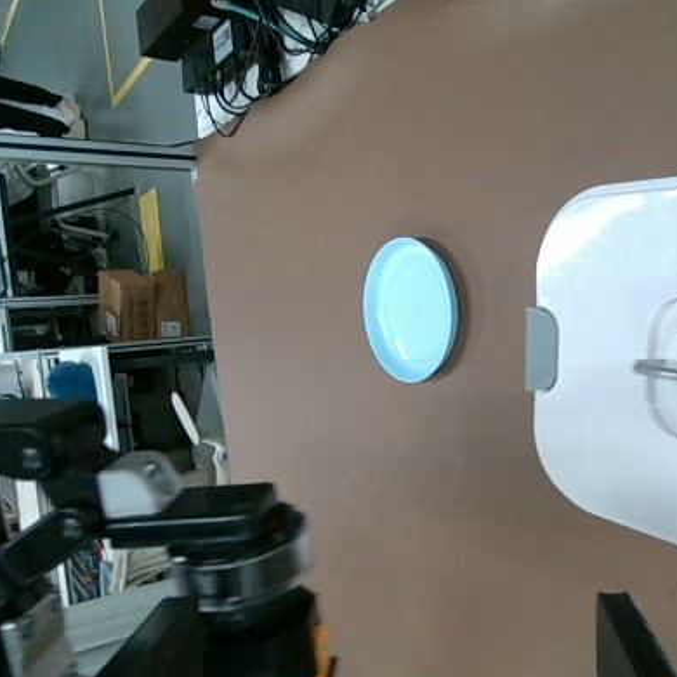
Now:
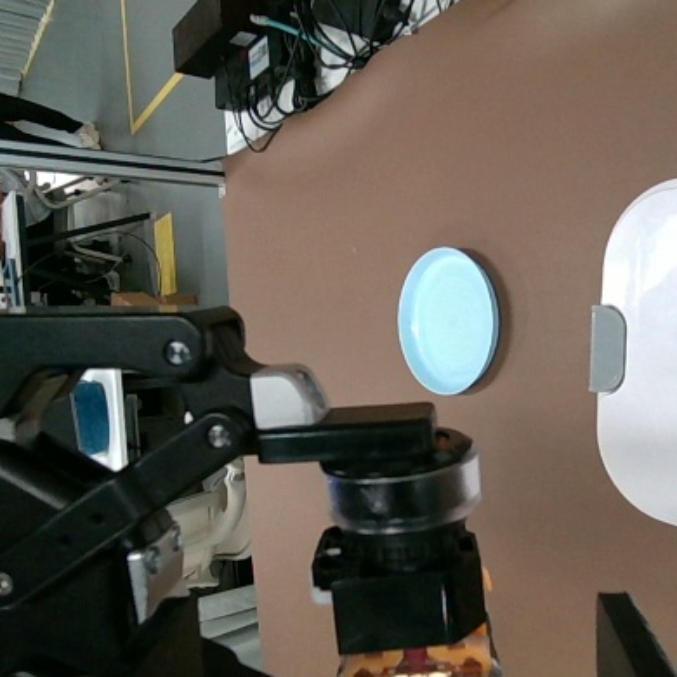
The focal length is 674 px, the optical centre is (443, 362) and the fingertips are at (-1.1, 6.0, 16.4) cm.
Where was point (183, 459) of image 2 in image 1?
[39, 548]
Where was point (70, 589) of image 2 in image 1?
out of view
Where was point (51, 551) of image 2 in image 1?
out of view
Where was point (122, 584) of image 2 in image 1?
out of view
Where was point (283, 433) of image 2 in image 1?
[129, 522]
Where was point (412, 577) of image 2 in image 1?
[247, 645]
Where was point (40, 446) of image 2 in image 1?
out of view
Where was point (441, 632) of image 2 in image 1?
out of view
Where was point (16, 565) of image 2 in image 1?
out of view
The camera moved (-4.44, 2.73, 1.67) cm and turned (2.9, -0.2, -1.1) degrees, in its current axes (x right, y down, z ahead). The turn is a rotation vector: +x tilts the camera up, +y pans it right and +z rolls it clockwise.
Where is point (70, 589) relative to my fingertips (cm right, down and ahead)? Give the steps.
Same point in image 1: out of view, so can't triangulate
Depth by eye ~ 16.0 cm
Right of the camera ~ -9.0 cm
Down from the camera ~ 5.5 cm
Offset = (right, down, depth) - fingertips = (-9.0, 5.5, 16.0) - (-1.1, 6.0, 16.4) = (-7.9, -0.5, -0.4) cm
If I closed now, would that point be between the fingertips? no
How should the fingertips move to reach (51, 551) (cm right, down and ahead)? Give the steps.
Same point in image 1: out of view, so can't triangulate
Depth by eye ~ 15.8 cm
Right of the camera = (x - centre x) * depth / focal length = (51 - 443) * 15.8 / 674 = -9.2 cm
Down from the camera = (y - centre y) * depth / focal length = (551 - 362) * 15.8 / 674 = 4.4 cm
Offset = (right, down, depth) - fingertips = (-9.2, 4.4, 15.8) - (-1.1, 6.0, 16.4) = (-8.1, -1.6, -0.6) cm
If I closed now, would that point be between the fingertips? no
